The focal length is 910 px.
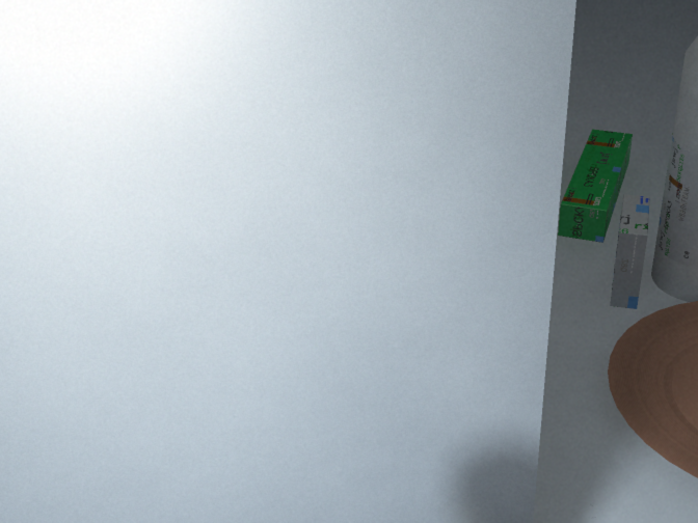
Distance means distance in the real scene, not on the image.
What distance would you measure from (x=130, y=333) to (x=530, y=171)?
191 mm

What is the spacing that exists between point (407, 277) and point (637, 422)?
1.247 feet

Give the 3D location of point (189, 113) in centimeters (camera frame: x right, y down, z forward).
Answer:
(-6.2, -5.7, 35.3)

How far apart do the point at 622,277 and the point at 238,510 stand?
50.6 cm

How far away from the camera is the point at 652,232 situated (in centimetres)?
97.9

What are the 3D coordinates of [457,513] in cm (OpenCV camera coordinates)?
(6.2, 14.4, 51.5)

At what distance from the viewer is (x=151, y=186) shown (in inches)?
14.38

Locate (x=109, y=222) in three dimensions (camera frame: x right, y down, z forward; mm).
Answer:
(-97, -16, 369)

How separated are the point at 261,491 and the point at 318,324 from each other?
0.11 m

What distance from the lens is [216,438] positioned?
44.3 cm

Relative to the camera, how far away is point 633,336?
2.653 feet

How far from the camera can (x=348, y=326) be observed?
42.6 cm

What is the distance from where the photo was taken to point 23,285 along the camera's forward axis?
0.38m

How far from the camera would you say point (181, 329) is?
405mm

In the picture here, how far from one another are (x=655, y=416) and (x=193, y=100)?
0.52 meters

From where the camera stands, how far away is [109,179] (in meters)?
0.36

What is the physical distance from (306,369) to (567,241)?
60.2 cm

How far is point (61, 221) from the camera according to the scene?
1.195ft
